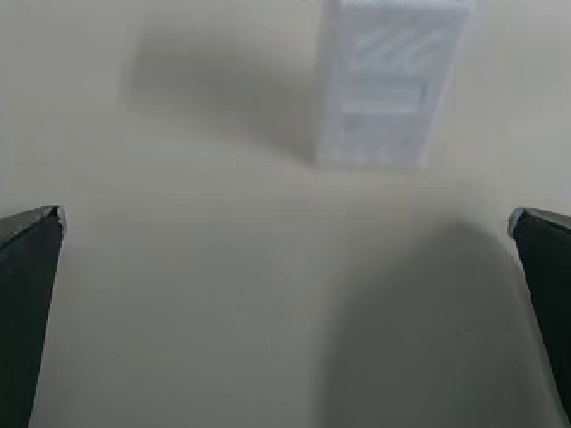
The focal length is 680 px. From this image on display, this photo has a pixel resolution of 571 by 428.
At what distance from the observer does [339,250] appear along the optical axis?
0.105 m

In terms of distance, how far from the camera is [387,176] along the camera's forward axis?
0.376 ft

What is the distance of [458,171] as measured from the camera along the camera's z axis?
0.115m

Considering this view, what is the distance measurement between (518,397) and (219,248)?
0.046m

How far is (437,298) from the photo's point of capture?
10.2cm

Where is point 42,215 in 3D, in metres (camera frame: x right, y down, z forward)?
(-0.034, 0.000, 0.093)

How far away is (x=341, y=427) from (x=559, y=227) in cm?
3.8

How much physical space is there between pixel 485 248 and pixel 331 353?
31 millimetres

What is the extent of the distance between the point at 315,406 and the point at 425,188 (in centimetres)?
4.2

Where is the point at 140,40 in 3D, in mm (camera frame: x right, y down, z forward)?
(-28, -33, 126)

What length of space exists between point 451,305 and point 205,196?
0.041m

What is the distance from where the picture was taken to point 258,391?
90mm

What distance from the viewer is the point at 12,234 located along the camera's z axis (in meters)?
0.076

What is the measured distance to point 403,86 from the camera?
10.3cm

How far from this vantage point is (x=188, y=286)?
0.097 meters

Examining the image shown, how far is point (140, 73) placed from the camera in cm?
12.1

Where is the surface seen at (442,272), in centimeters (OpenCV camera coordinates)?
(2.3, 0.9, 10.5)
